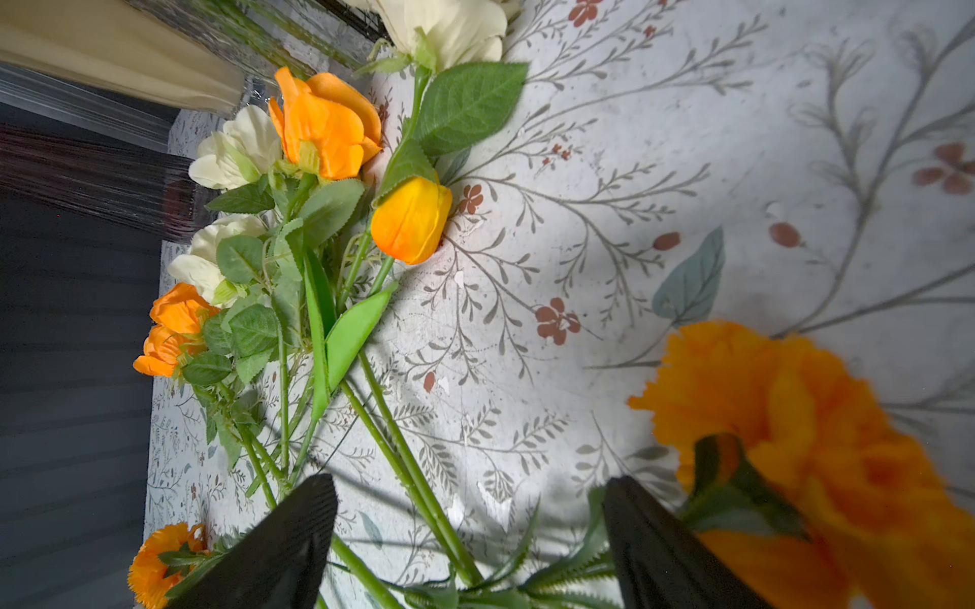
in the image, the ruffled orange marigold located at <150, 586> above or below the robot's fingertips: below
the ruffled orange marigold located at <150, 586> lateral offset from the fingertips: 0.304m to the left
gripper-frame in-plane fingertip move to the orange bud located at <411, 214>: 0.031m to the left, 0.047m up
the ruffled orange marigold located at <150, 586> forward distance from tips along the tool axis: 0.108m
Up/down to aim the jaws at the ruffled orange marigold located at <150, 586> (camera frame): down
